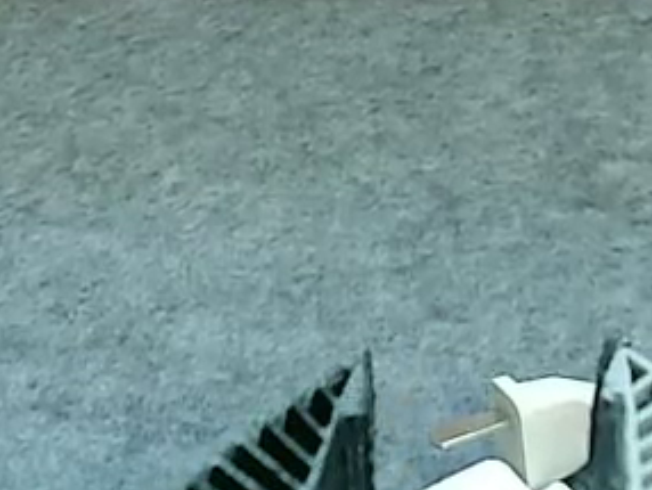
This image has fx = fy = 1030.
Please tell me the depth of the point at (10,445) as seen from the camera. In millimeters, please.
234 mm

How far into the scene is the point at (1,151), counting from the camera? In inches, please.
12.4 in

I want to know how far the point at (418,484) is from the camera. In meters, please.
0.207 m

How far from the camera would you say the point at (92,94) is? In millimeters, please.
330 mm

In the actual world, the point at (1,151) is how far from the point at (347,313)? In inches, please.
5.2 in

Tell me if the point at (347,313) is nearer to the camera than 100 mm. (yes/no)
no

